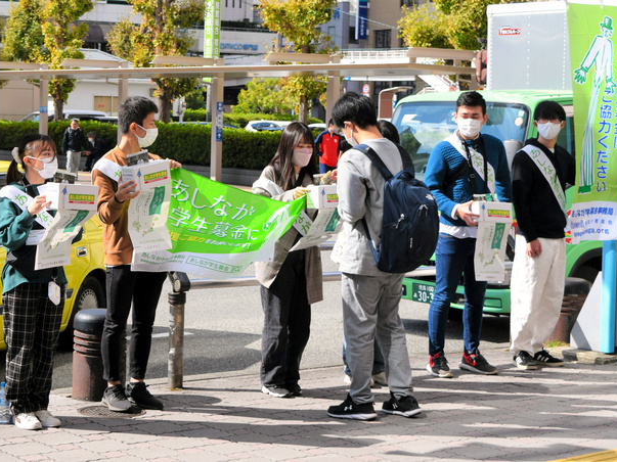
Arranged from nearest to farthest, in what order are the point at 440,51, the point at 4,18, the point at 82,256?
the point at 82,256 < the point at 440,51 < the point at 4,18

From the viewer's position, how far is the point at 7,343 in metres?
5.41

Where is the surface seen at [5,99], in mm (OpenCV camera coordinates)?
(-18833, -8176, 56238)

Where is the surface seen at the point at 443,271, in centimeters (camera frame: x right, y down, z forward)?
(104, 31, 697)

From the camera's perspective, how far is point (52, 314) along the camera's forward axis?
5469 millimetres

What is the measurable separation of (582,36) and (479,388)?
2.89 meters

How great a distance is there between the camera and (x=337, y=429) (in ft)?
18.4

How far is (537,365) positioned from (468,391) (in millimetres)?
1161

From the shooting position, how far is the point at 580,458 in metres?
5.11

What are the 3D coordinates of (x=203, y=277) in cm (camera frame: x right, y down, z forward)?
(-79, 35, 680)

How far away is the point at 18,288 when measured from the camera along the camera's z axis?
17.5 feet

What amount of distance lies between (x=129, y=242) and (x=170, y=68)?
1789cm

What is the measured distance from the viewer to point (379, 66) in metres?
18.9

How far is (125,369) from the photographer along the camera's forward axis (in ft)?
19.8

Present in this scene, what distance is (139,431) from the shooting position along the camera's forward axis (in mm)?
5415

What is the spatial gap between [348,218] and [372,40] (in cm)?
6744

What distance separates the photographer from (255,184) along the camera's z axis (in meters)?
6.36

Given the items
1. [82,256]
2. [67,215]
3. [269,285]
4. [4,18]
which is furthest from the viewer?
[4,18]

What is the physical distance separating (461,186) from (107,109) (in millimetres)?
54416

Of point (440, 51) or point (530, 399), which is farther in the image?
point (440, 51)

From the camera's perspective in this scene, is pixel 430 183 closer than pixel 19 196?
No

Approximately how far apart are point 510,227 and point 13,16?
50.9 meters

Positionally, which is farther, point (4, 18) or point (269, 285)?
point (4, 18)
